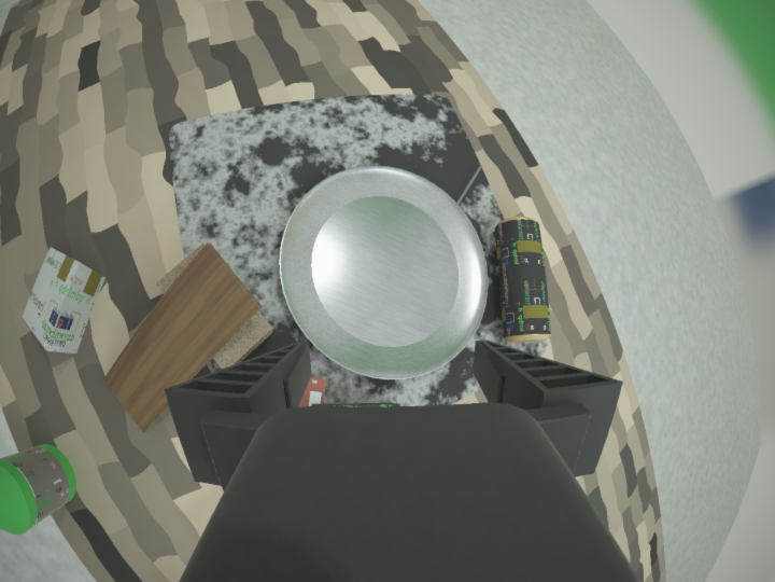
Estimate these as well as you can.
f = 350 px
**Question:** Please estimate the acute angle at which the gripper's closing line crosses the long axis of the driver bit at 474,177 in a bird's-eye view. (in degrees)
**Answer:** Roughly 56 degrees

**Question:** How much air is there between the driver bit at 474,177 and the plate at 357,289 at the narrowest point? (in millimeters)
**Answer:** Roughly 14 mm

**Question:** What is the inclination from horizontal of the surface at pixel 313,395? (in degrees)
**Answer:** Roughly 0 degrees

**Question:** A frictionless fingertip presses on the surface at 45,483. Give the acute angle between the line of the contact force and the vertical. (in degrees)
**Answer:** Roughly 90 degrees

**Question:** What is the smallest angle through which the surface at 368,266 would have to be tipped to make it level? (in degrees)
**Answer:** Roughly 0 degrees

